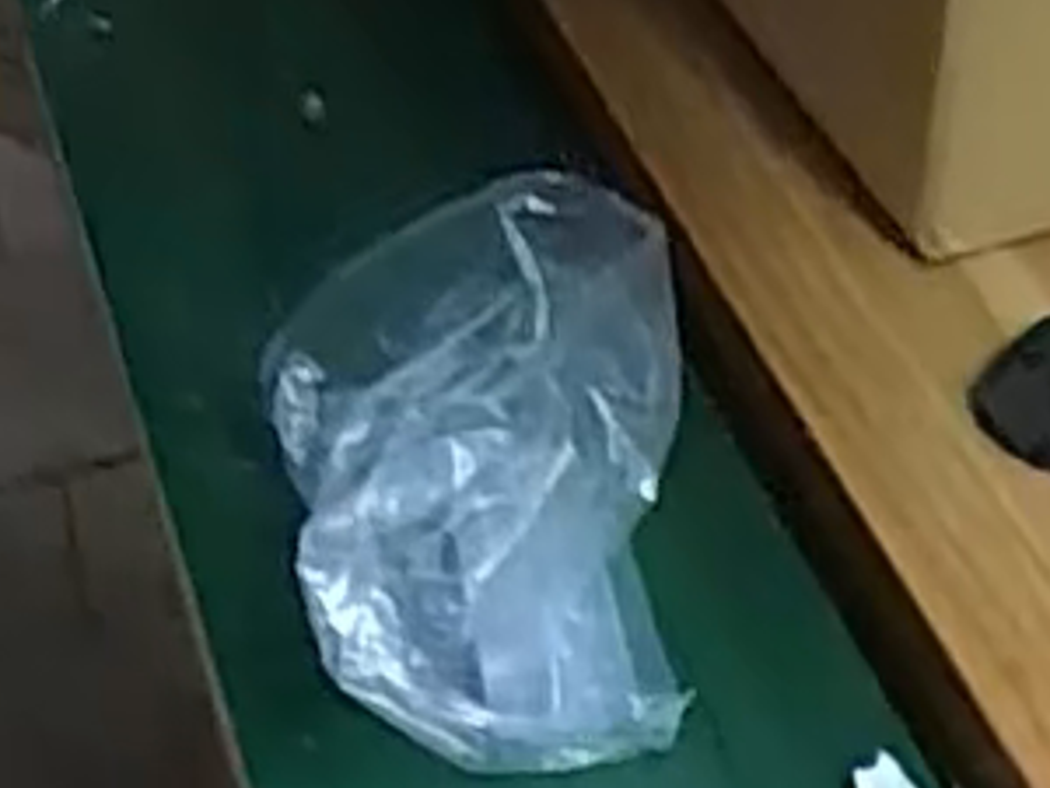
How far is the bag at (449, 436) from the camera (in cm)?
58.3
